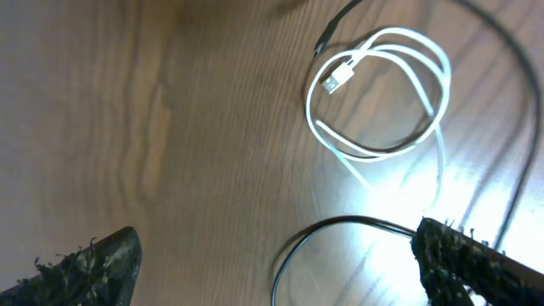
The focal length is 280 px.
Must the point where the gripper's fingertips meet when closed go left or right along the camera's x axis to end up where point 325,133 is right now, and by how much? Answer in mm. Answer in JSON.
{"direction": "right", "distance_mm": 52}

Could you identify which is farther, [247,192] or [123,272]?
[247,192]

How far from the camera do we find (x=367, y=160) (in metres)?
0.257

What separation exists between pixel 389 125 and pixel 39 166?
36.4 cm

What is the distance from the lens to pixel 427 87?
0.237 metres

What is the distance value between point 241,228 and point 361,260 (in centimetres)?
12.7

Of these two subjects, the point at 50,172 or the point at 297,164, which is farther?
the point at 50,172

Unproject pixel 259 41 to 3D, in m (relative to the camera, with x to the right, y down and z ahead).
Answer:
(-0.009, -0.097, 0.243)

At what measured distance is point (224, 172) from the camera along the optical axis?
275 millimetres

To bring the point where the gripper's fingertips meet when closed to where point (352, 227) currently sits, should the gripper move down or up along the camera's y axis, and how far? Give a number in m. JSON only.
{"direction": "down", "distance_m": 0.040}

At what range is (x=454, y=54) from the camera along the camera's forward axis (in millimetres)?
228

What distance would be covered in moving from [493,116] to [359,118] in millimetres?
113

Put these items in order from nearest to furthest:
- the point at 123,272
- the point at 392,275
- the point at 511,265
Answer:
the point at 511,265 < the point at 123,272 < the point at 392,275

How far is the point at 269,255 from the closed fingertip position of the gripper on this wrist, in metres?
0.210

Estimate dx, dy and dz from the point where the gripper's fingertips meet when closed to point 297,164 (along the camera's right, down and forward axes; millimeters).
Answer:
(28, -23, 170)

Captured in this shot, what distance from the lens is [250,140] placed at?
26.5 cm

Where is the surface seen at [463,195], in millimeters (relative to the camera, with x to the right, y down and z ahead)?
(181, 41, 255)

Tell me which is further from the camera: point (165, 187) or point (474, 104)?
point (165, 187)

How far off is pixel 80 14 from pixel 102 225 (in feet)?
0.712

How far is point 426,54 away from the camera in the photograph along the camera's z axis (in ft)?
0.757

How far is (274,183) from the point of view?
0.893 ft

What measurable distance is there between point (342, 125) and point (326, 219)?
0.095 meters

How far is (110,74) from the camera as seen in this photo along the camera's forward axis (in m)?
0.265

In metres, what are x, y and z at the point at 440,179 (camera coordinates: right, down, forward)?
(0.158, 0.026, 0.253)

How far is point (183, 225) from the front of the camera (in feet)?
0.967

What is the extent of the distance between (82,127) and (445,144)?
0.352 m

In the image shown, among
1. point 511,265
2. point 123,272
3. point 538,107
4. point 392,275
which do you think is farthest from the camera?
point 392,275
